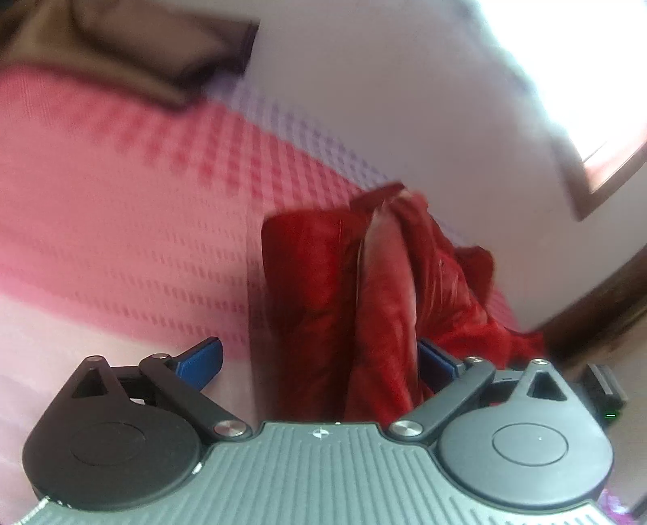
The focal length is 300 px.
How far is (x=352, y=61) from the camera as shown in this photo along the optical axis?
1.248 feet

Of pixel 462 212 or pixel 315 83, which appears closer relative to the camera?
pixel 315 83

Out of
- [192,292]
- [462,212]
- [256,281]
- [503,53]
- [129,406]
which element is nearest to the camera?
[129,406]

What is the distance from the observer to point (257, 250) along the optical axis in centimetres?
22.6

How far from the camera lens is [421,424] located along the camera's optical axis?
6.5 cm

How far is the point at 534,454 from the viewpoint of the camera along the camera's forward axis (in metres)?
0.04

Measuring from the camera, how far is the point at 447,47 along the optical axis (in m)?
0.35

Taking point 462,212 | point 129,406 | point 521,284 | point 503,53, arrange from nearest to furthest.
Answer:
point 129,406 < point 503,53 < point 462,212 < point 521,284

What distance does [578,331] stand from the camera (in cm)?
86.3

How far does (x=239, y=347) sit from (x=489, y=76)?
54.7 centimetres

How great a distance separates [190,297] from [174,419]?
0.11 m

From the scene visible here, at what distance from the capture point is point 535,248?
0.65 m

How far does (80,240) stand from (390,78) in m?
0.46

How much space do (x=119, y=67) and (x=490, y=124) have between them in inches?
22.41

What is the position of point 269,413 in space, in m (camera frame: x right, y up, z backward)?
(-0.030, -0.081, -0.158)

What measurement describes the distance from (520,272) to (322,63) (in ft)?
2.31

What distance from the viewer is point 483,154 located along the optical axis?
0.49 metres

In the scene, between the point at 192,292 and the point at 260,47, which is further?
the point at 260,47

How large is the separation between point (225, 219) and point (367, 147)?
355 millimetres

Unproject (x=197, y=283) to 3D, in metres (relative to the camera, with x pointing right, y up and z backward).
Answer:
(-0.076, -0.008, -0.173)

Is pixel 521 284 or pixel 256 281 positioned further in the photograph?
pixel 521 284

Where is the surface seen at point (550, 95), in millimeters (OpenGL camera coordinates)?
(443, 342, -390)

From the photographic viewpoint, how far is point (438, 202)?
56.6cm
